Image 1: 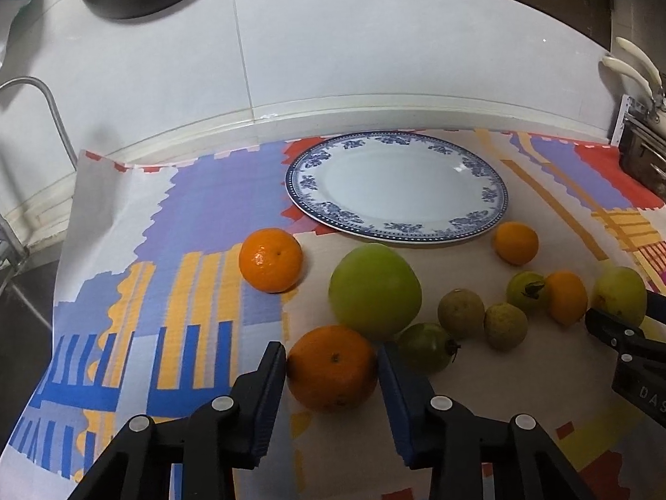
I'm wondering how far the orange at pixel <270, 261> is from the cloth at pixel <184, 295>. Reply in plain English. Somewhere around 7.8 centimeters.
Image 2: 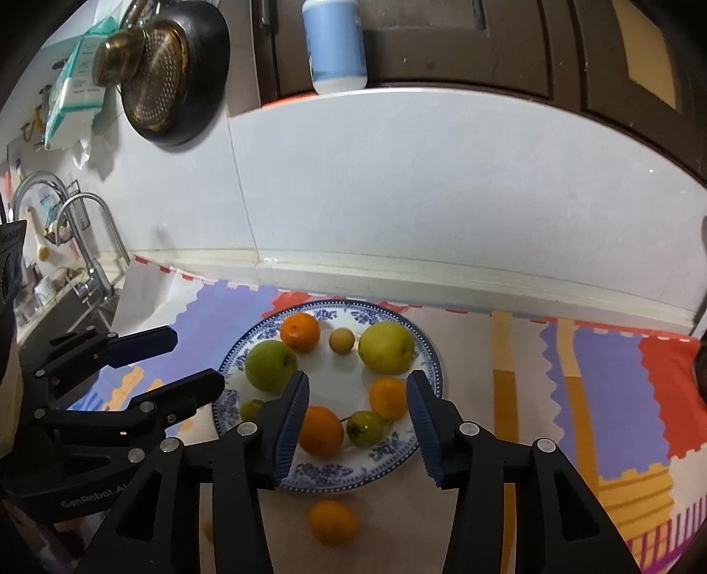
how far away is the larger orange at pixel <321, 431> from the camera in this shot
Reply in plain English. 17.3 centimeters from the camera.
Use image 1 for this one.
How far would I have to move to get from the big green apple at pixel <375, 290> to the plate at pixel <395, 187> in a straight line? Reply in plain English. Somewhere around 16.3 centimeters.
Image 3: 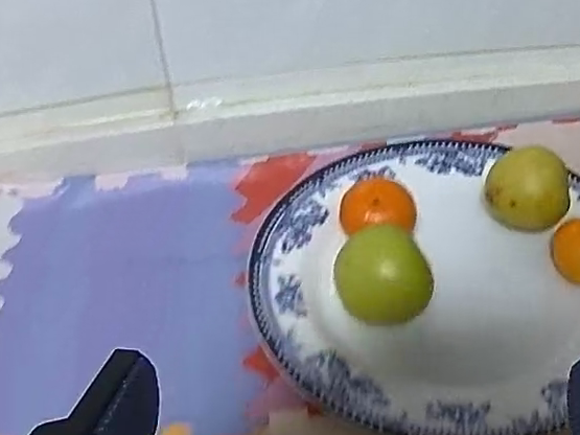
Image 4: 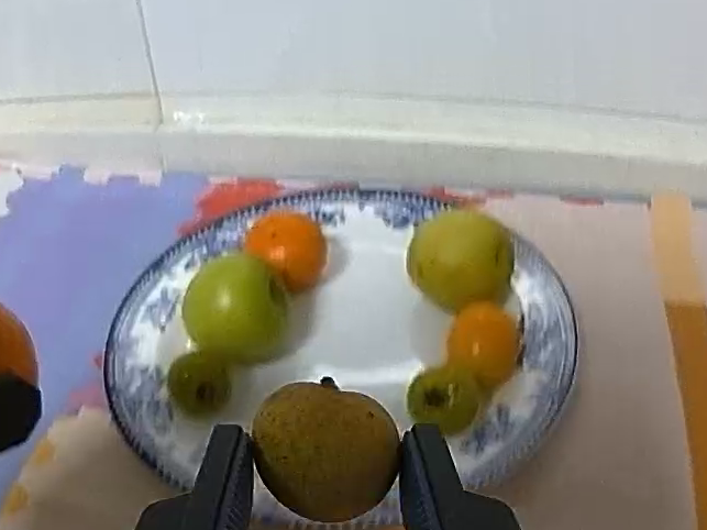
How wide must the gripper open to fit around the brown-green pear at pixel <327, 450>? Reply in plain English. About 2.7 centimeters.
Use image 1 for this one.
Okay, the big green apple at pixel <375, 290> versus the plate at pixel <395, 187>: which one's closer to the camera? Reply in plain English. The big green apple, I think.
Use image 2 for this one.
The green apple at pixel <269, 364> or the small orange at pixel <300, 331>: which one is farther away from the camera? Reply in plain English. The small orange is farther.
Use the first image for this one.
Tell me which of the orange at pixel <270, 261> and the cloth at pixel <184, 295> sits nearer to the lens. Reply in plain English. the orange
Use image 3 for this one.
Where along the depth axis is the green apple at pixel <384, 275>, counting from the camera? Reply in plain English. The green apple at pixel <384, 275> sits about 28.9 centimeters away.
